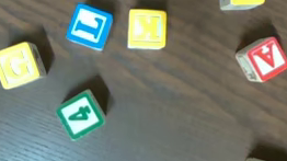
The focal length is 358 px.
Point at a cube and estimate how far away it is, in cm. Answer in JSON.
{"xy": [264, 58], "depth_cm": 29.9}
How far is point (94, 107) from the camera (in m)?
0.28
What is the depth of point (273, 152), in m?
0.33
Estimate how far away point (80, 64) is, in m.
0.31
